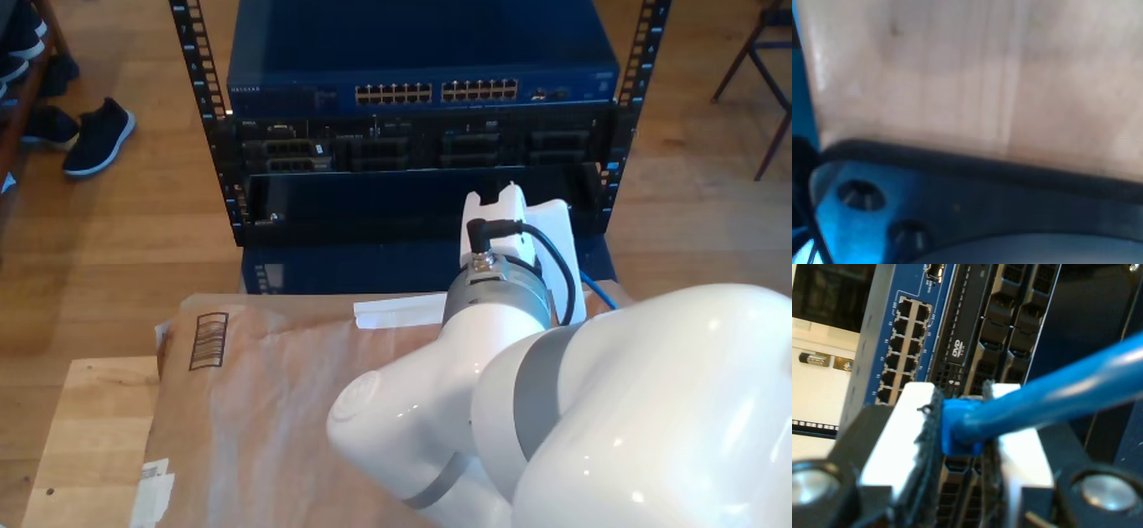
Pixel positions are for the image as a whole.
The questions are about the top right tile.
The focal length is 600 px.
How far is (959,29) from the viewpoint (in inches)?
4.35

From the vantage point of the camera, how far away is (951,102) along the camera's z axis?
12.4 centimetres

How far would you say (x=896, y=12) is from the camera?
11.0cm

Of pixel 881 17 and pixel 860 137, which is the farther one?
pixel 860 137

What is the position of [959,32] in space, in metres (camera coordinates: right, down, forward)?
(-0.001, -0.018, 0.111)

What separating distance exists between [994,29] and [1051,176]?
0.039 metres

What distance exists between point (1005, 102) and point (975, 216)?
3.2cm

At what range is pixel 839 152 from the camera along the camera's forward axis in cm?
13.6

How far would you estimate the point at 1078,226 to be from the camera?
136mm

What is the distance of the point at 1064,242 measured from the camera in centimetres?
13.3

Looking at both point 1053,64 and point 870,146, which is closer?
point 1053,64

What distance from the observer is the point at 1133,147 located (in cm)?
12.5

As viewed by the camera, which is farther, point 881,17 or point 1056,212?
point 1056,212

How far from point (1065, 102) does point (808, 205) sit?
6.9cm

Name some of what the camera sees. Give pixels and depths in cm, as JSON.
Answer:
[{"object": "wooden board", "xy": [1027, 21], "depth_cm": 10.7}]

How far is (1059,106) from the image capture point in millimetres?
120

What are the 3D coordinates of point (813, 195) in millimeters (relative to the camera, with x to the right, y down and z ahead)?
(-36, 15, 144)
